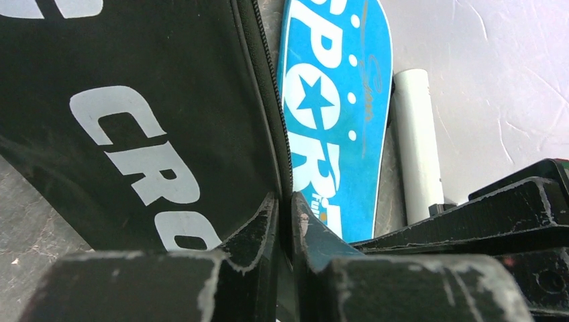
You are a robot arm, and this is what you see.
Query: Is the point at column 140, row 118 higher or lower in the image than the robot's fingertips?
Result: higher
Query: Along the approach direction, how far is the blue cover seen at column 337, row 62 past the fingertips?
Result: 12.7 inches
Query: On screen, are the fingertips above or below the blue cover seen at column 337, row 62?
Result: below
